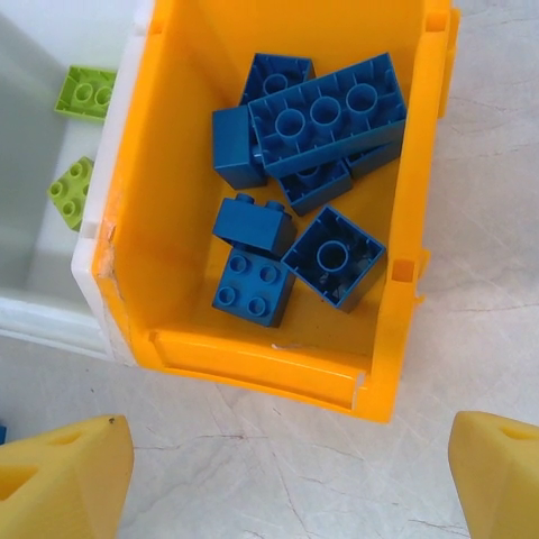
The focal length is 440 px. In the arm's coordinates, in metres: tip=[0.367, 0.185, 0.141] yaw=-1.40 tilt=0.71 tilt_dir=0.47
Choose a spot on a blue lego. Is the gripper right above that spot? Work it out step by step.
Blue lego: at (256, 283)
Going straight down, the gripper lands at: (342, 404)
Gap right in the image ≈ -0.041 m
Gap up in the image ≈ 0.055 m
Image right, in the arm's axes = (cos(yaw), sin(yaw)) = (cos(-1.40), sin(-1.40)) = (0.170, -0.985)
Image up, in the arm's axes = (-sin(yaw), cos(yaw)) = (0.985, 0.170)
Move = gap right × image right + gap up × image up = -0.041 × (0.170, -0.985) + 0.055 × (0.985, 0.170) = (0.047, 0.050) m
New position = tip + move = (0.367, 0.185) + (0.047, 0.050) = (0.414, 0.235) m
Length of the move = √(0.047² + 0.050²) = 0.069 m
Lined up (within 0.02 m)? 0.069 ≥ 0.02, so no
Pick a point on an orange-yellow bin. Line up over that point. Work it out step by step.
Orange-yellow bin: at (158, 263)
Going straight down, the gripper lands at: (342, 404)
Gap right in the image ≈ -0.081 m
Gap up in the image ≈ 0.062 m
Image right, in the arm's axes = (cos(yaw), sin(yaw)) = (cos(-1.40), sin(-1.40)) = (0.170, -0.985)
Image up, in the arm's axes = (-sin(yaw), cos(yaw)) = (0.985, 0.170)
Move = gap right × image right + gap up × image up = -0.081 × (0.170, -0.985) + 0.062 × (0.985, 0.170) = (0.047, 0.090) m
New position = tip + move = (0.367, 0.185) + (0.047, 0.090) = (0.414, 0.275) m
Length of the move = √(0.047² + 0.090²) = 0.102 m
Lined up before moving (within 0.02 m)? 0.102 ≥ 0.02, so no
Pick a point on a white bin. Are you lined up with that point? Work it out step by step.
White bin: at (1, 246)
Going straight down, the gripper lands at: (342, 404)
Gap right in the image ≈ -0.193 m
Gap up in the image ≈ 0.083 m
Image right, in the arm's axes = (cos(yaw), sin(yaw)) = (cos(-1.40), sin(-1.40)) = (0.170, -0.985)
Image up, in the arm's axes = (-sin(yaw), cos(yaw)) = (0.985, 0.170)
Move = gap right × image right + gap up × image up = -0.193 × (0.170, -0.985) + 0.083 × (0.985, 0.170) = (0.049, 0.204) m
New position = tip + move = (0.367, 0.185) + (0.049, 0.204) = (0.416, 0.389) m
Length of the move = √(0.049² + 0.204²) = 0.210 m
Lined up (within 0.02 m)? 0.210 ≥ 0.02, so no
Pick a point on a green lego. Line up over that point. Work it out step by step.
Green lego: at (87, 92)
Going straight down, the gripper lands at: (342, 404)
Gap right in the image ≈ -0.156 m
Gap up in the image ≈ 0.184 m
Image right, in the arm's axes = (cos(yaw), sin(yaw)) = (cos(-1.40), sin(-1.40)) = (0.170, -0.985)
Image up, in the arm's axes = (-sin(yaw), cos(yaw)) = (0.985, 0.170)
Move = gap right × image right + gap up × image up = -0.156 × (0.170, -0.985) + 0.184 × (0.985, 0.170) = (0.155, 0.185) m
New position = tip + move = (0.367, 0.185) + (0.155, 0.185) = (0.522, 0.370) m
Length of the move = √(0.155² + 0.185²) = 0.241 m
Lined up before moving (within 0.02 m)? 0.241 ≥ 0.02, so no
